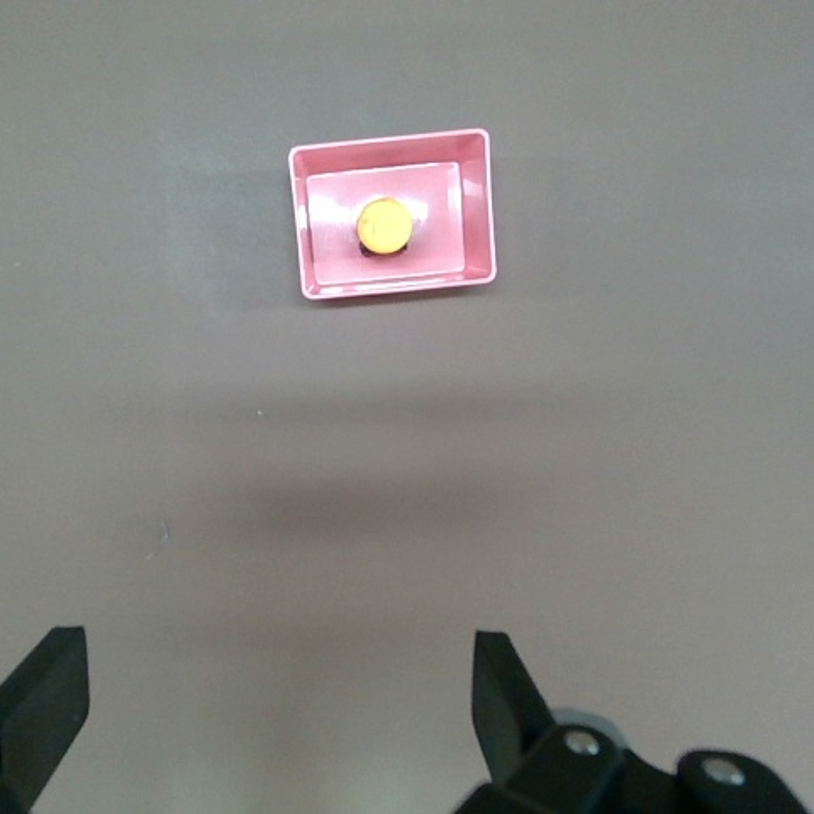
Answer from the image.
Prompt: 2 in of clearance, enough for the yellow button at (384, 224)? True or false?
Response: True

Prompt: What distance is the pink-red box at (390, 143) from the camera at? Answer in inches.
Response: About 18.6 in

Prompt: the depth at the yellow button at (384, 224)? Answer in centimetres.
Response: About 46.1 cm

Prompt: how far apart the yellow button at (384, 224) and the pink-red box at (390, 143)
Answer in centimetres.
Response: About 6.4 cm

